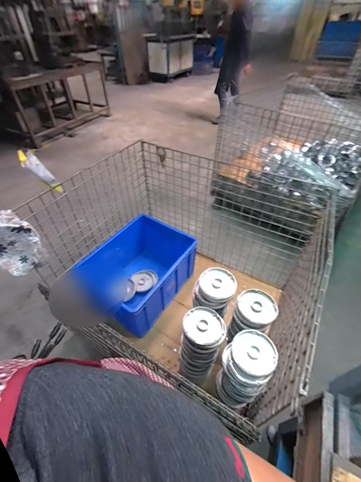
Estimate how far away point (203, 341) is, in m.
0.870
